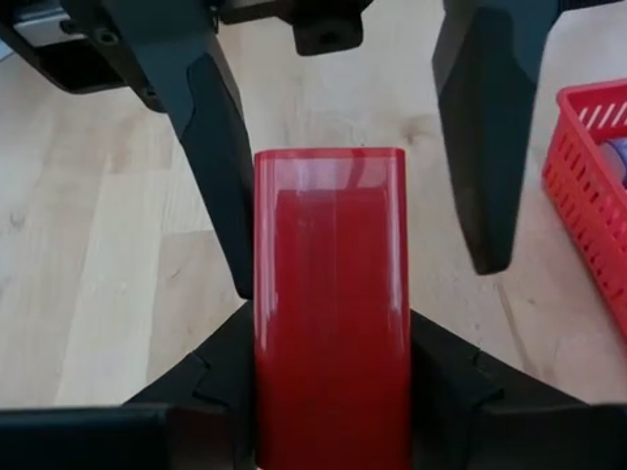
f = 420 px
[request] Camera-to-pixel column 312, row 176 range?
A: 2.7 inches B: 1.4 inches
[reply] A
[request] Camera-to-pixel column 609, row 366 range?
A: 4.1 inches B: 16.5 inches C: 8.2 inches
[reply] C
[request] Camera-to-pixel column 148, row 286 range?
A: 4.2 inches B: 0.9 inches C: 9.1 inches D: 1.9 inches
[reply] C
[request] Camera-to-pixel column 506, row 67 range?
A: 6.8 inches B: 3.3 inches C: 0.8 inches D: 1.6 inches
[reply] B
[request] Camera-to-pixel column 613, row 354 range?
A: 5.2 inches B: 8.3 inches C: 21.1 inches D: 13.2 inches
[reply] B
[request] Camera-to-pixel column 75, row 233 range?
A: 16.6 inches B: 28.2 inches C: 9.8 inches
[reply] C
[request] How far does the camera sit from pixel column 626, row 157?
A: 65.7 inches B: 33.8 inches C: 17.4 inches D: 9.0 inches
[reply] D
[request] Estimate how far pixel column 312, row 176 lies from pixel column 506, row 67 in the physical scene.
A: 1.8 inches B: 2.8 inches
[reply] A
